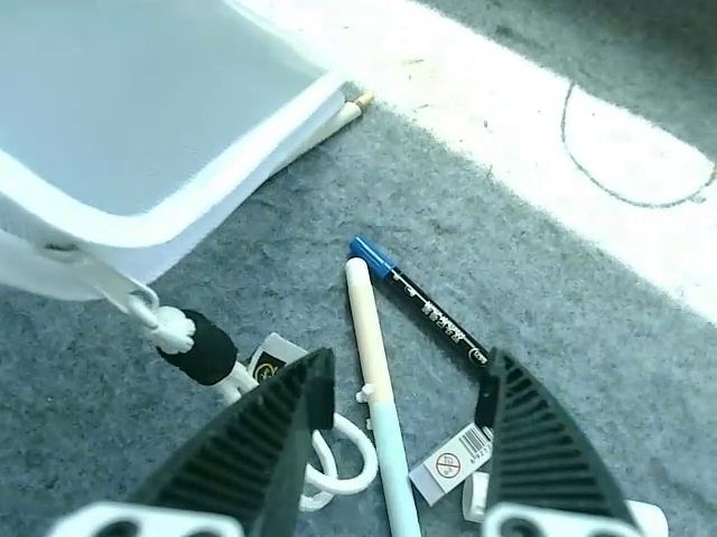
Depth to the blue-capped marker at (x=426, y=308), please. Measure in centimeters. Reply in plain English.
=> That's 23.9 cm.
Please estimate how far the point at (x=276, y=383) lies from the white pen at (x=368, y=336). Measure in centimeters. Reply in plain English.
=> Roughly 12.4 cm.
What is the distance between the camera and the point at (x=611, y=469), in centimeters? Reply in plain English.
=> 22.7 cm from the camera.
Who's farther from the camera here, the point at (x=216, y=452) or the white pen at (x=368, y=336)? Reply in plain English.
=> The white pen at (x=368, y=336) is deeper.
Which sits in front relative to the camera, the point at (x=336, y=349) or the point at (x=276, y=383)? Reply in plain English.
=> It's the point at (x=276, y=383).
